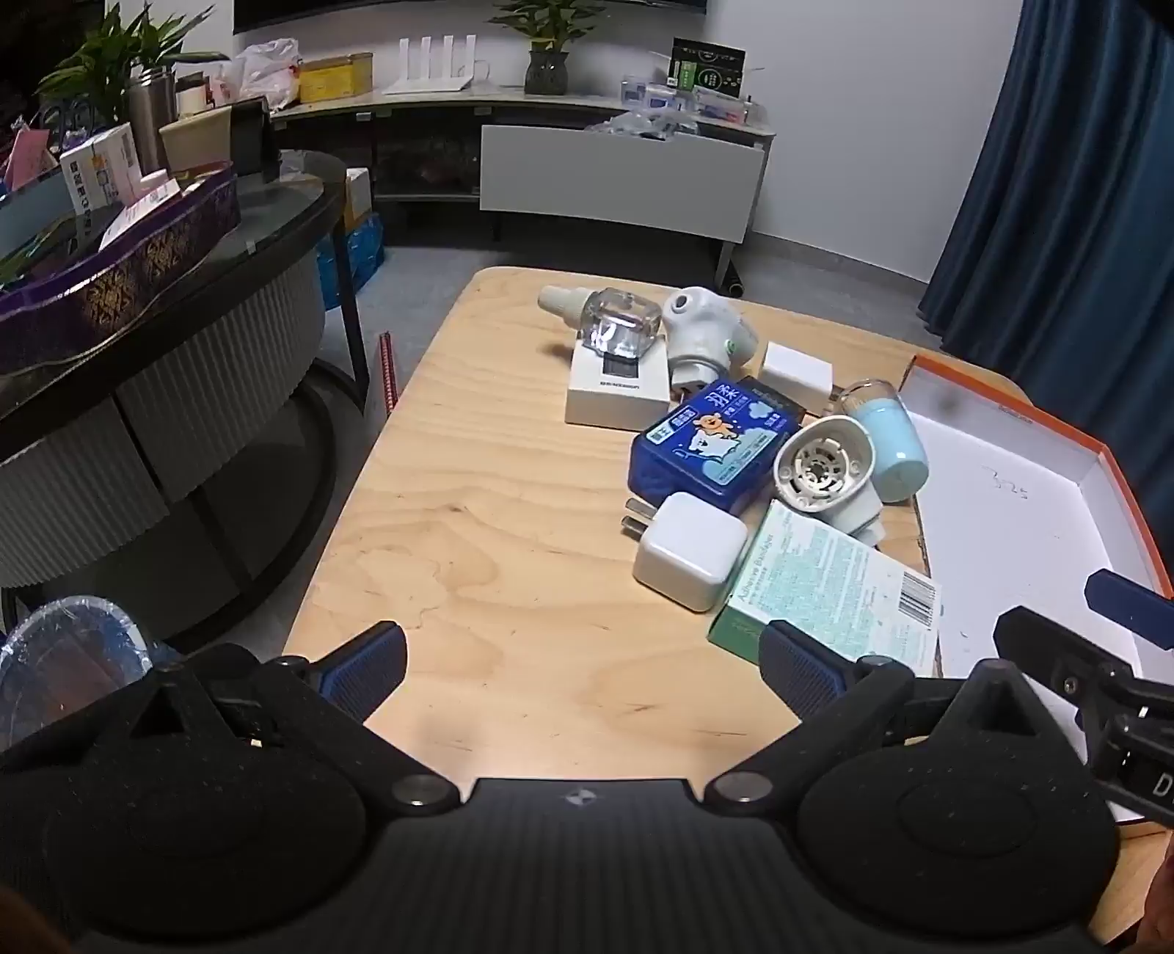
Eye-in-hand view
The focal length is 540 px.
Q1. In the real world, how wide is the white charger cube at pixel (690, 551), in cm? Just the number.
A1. 4.1

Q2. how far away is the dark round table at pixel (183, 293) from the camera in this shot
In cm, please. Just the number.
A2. 28.4

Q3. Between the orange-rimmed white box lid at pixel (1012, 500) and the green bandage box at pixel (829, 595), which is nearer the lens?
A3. green bandage box

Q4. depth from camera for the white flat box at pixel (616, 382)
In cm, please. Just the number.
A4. 30.0

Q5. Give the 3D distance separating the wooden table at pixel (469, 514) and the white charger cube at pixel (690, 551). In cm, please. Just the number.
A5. 10.8

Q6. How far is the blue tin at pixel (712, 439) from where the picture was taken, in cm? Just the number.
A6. 26.7

